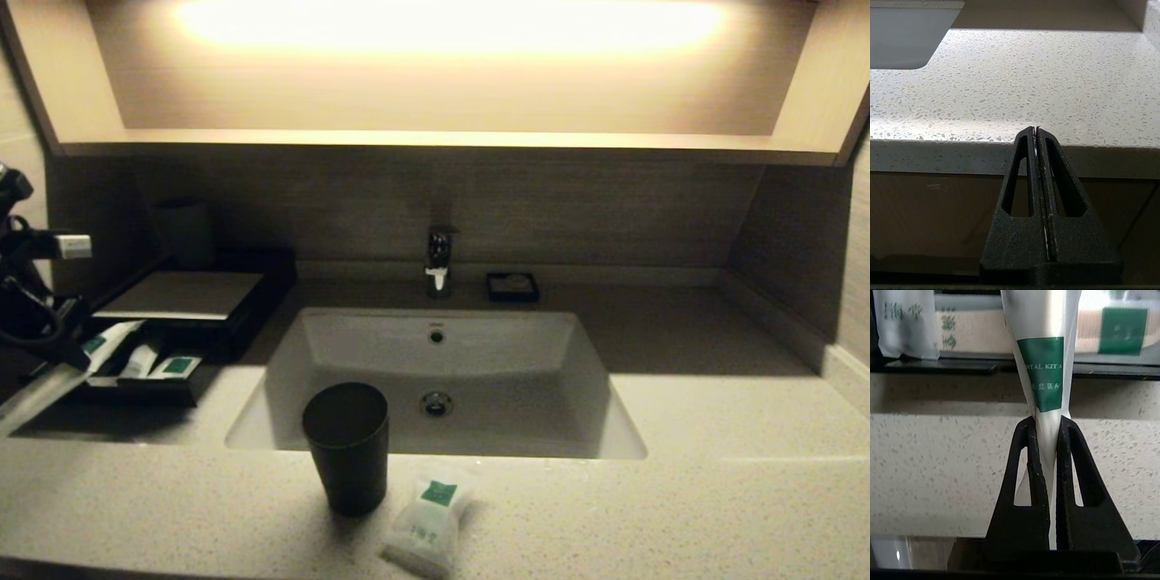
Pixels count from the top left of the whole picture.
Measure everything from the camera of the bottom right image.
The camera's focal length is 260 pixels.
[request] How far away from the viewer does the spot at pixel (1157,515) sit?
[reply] Estimated at 249mm.
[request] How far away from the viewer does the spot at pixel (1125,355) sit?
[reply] Estimated at 173mm.
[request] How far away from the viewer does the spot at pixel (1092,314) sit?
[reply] Estimated at 165mm.
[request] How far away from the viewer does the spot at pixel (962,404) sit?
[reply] Estimated at 212mm.
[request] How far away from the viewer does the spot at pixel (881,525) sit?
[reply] Estimated at 254mm.
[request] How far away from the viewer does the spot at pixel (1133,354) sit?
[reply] Estimated at 172mm.
